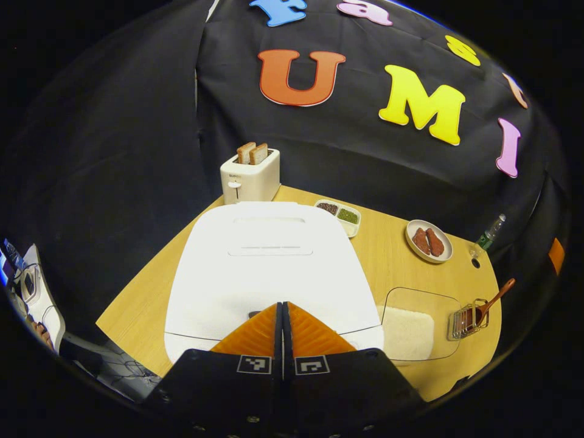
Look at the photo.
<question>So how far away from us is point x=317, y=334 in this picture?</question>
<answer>9.7 cm</answer>
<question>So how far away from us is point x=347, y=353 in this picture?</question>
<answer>6.8 cm</answer>
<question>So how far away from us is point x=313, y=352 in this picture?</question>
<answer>7.9 cm</answer>
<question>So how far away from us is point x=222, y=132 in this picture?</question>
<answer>66.9 cm</answer>
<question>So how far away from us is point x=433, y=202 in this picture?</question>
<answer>64.0 cm</answer>
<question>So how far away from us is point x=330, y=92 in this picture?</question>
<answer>51.2 cm</answer>
